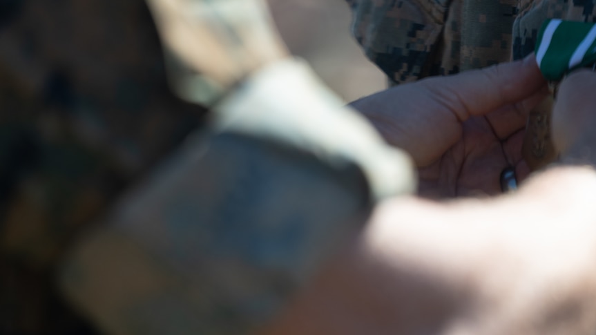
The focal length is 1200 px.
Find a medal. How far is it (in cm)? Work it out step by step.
Pixel: (554, 68)
Endpoints: (528, 165), (579, 22)
Apparent span = √((579 - 528)² + (165 - 22)²) = 152 px
Real span ≈ 8.0 cm
Depth = focal length × real span / apparent span = 1200 × 8.0 / 152 = 63.2 cm
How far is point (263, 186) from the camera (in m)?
0.427
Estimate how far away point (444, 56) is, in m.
0.774
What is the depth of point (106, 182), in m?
0.434
